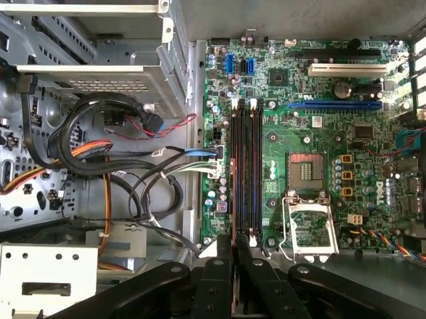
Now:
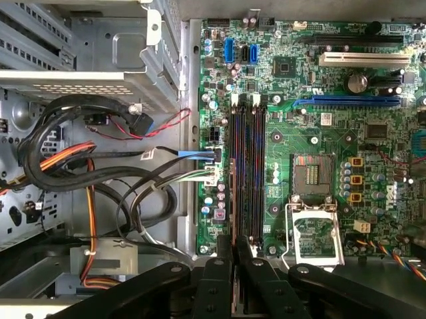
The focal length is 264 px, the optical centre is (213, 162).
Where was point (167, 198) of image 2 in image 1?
[174, 193]
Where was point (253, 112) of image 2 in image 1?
[251, 115]
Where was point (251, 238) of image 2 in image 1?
[251, 229]
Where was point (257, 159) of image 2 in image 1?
[255, 156]
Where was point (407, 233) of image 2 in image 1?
[399, 226]
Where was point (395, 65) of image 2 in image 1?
[376, 74]
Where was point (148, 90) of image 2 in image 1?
[161, 87]
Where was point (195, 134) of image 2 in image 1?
[200, 136]
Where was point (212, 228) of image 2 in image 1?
[214, 220]
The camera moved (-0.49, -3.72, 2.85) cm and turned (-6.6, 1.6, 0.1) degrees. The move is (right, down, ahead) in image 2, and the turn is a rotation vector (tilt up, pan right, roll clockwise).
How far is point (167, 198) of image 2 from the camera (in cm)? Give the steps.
In image 1: (174, 193)
Lens distortion: small
With the camera's turn undone = (174, 193) rotated by (6.6, -1.6, -0.1) degrees = (167, 163)
Shift in y = 163 - 198 = -35 px
Pixels from centre = 163 - 162 = 1 px
Depth = (focal length * move down - pixels from centre * move ahead) / shift = (264 * (-3.72) - 1 * 2.85) / (-35) = (-982.08 - 2.85) / (-35) = -984.93 / (-35) = 28.1 cm
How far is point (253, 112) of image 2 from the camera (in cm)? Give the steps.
In image 1: (251, 115)
Lens distortion: small
With the camera's turn undone = (251, 115) rotated by (6.6, -1.6, -0.1) degrees = (244, 83)
Shift in y = 83 - 112 = -29 px
Pixels from centre = 83 - 162 = -79 px
Depth = (focal length * move down - pixels from centre * move ahead) / shift = (264 * (-3.72) - (-79) * 2.85) / (-29) = (-982.08 - (-225.15)) / (-29) = -756.93 / (-29) = 26.1 cm
